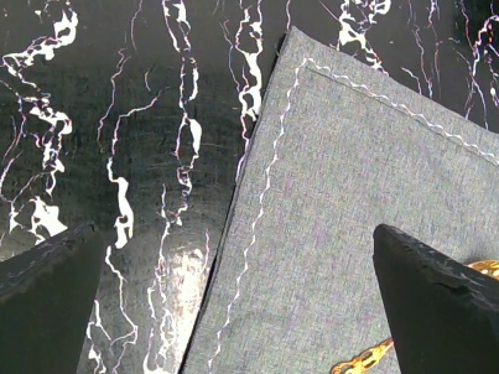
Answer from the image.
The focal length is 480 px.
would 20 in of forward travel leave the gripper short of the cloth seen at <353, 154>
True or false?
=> False.
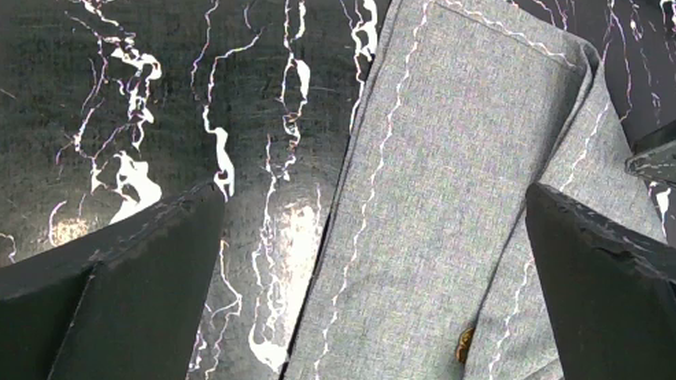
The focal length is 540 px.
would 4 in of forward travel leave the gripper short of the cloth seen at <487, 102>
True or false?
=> True.
